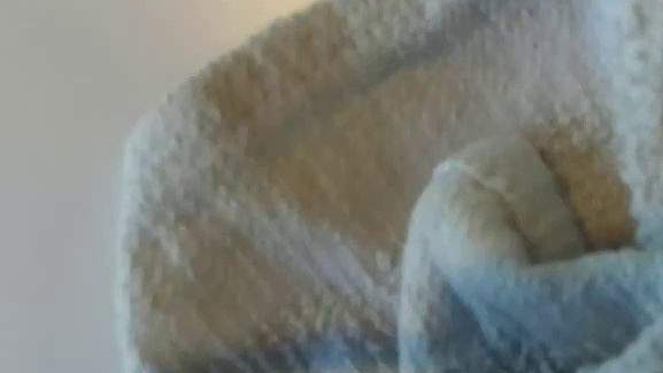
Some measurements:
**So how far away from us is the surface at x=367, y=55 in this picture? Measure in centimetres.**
About 15 cm

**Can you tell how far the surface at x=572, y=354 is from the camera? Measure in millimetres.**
About 118 mm

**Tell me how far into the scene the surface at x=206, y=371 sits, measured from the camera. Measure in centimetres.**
About 15 cm

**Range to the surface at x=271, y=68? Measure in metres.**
About 0.15 m

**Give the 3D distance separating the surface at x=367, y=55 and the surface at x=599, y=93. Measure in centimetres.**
About 4 cm

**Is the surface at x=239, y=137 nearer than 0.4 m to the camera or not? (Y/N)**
Y

